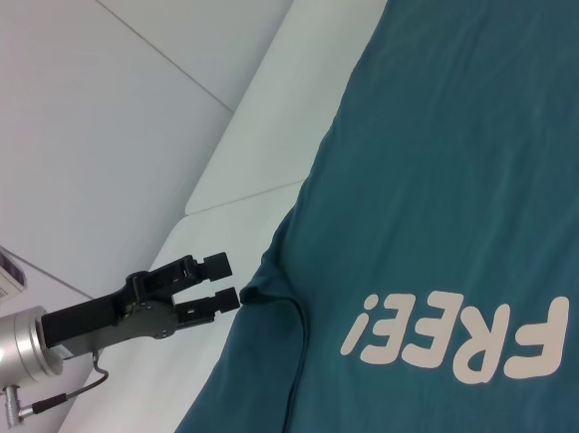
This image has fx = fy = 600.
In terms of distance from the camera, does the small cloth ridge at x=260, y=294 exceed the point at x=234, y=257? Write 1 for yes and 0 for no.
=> 0
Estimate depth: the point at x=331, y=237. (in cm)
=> 54.8 centimetres.
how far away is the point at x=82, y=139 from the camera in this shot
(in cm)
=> 89.3 centimetres.
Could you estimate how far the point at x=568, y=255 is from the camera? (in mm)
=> 342 millimetres.
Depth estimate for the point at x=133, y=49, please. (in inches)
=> 37.4 inches.
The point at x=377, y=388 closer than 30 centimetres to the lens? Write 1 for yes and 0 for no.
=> 0
